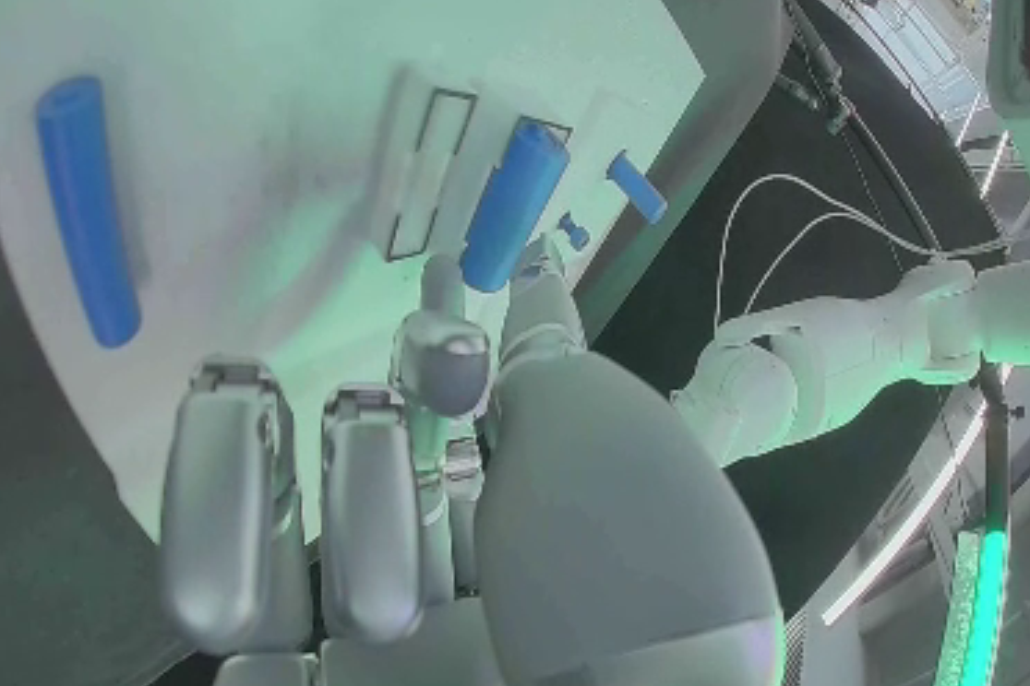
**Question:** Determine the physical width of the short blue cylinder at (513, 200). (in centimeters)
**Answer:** I'd say 2.4 centimeters.

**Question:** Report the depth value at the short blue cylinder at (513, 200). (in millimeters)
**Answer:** About 139 millimeters.

